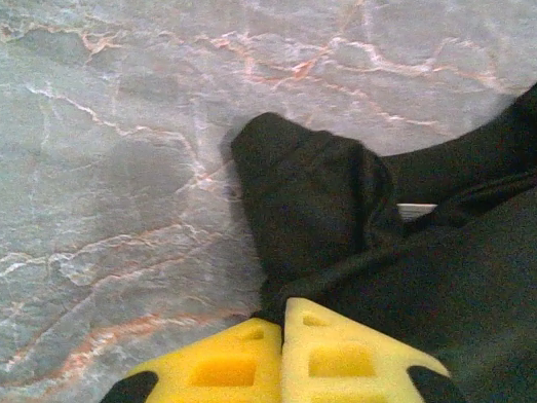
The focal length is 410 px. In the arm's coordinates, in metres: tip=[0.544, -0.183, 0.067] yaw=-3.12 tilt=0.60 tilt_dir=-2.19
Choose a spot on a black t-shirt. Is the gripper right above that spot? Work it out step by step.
Black t-shirt: at (312, 193)
Going straight down, the gripper lands at: (231, 278)
Gap right in the image ≈ 0.027 m
Gap up in the image ≈ 0.028 m
Image right, in the arm's axes = (cos(yaw), sin(yaw)) = (cos(-3.12), sin(-3.12)) = (-1.000, -0.022)
Image up, in the arm's axes = (-sin(yaw), cos(yaw)) = (0.022, -1.000)
Move = gap right · image right + gap up · image up = 0.027 · (-1.000, -0.022) + 0.028 · (0.022, -1.000) = (-0.026, -0.029) m
Target = tip + move = (0.544, -0.183) + (-0.026, -0.029) = (0.518, -0.212) m
Distance to move = √((-0.026)² + (-0.029)²) = 0.039 m
Lined up (within 0.02 m)? 0.039 ≥ 0.02, so no
